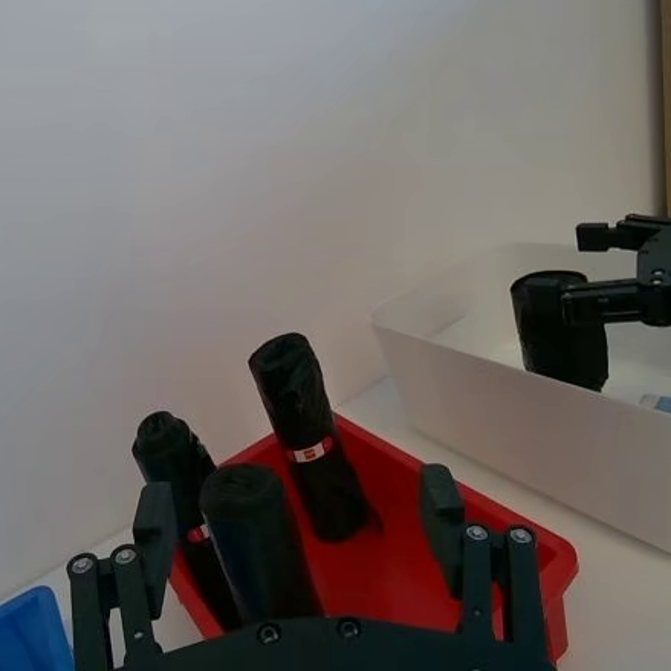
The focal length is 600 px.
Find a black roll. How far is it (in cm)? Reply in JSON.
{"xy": [251, 538], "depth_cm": 27.2}
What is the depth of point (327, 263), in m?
0.597
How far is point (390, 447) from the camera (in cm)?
43.2
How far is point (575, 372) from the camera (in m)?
0.384
